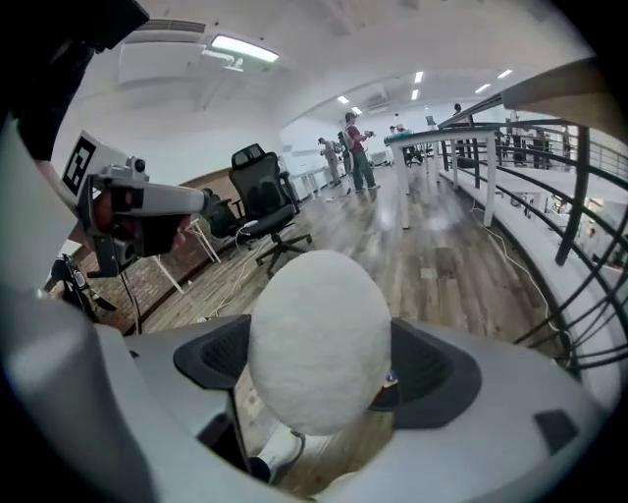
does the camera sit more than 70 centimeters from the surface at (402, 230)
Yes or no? Yes.
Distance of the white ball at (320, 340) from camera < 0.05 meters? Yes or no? No.
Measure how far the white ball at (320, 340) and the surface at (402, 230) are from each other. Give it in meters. 1.350 meters.
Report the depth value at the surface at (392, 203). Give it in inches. 70.3 inches.
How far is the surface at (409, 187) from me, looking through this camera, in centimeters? 220.3 centimeters.
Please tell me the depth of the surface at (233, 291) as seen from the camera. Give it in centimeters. 127.3 centimeters.
